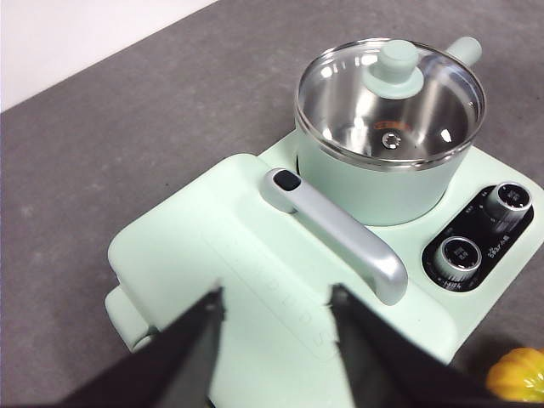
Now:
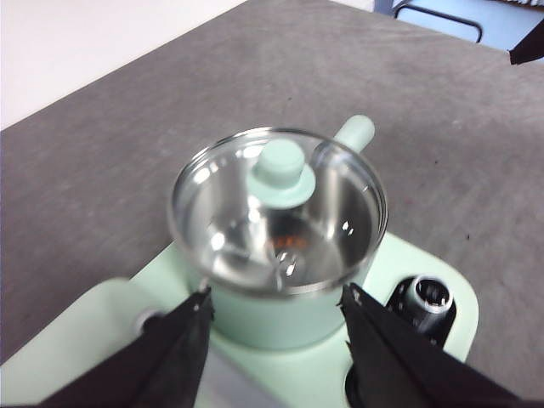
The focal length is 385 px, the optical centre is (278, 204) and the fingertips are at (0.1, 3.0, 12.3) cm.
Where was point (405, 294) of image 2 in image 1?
[486, 198]
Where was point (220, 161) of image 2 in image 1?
[341, 63]
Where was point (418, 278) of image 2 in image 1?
[502, 183]
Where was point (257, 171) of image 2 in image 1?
[373, 68]
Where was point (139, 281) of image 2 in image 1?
[264, 159]
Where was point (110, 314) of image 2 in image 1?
[243, 176]
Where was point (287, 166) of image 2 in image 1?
[402, 61]
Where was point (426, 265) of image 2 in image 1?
[512, 176]
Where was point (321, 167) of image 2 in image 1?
[427, 76]
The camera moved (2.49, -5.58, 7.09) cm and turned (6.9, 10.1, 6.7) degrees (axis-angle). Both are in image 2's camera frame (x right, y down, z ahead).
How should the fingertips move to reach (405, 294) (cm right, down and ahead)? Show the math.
In image 1: (486, 198)
Lens distortion: small
Without the rotation = (486, 198) rotated by (-6.9, -10.1, -6.7) degrees = (406, 224)
Parallax in y = 224 − 294 = -70 px
Pixels from centre = 224 − 204 = 20 px
Depth = (focal length × move down − pixels from centre × move ahead) / parallax = (385 × (-5.58) − 20 × 7.09) / (-70) = (-2148.3 − 141.8) / (-70) = -2290.1 / (-70) = 32.7 cm
Right of the camera = (x − centre x) × depth / focal length = (405 − 278) × 32.7 / 385 = 10.8 cm
Down from the camera = (y − centre y) × depth / focal length = (294 − 204) × 32.7 / 385 = 7.6 cm
Offset = (right, down, depth) − fingertips = (10.8, 7.6, 32.7) − (0.1, 3.0, 12.3) = (10.7, 4.6, 20.4) cm
Would the fingertips close on that exact spot? no
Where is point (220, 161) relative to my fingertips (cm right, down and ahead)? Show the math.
In image 1: (341, 63)
Lens distortion: small
Without the rotation = (341, 63) rotated by (-6.9, -10.1, -6.7) degrees = (258, 112)
Parallax in y = 112 − 161 = -49 px
Pixels from centre = 112 − 204 = -92 px
Depth = (focal length × move down − pixels from centre × move ahead) / parallax = (385 × (-5.58) − (-92) × 7.09) / (-49) = (-2148.3 − (-652.28)) / (-49) = -1496.02 / (-49) = 30.5 cm
Right of the camera = (x − centre x) × depth / focal length = (220 − 278) × 30.5 / 385 = -4.6 cm
Down from the camera = (y − centre y) × depth / focal length = (161 − 204) × 30.5 / 385 = -3.4 cm
Offset = (right, down, depth) − fingertips = (-4.6, -3.4, 30.5) − (0.1, 3.0, 12.3) = (-4.7, -6.4, 18.2) cm
Would the fingertips close on that exact spot? no
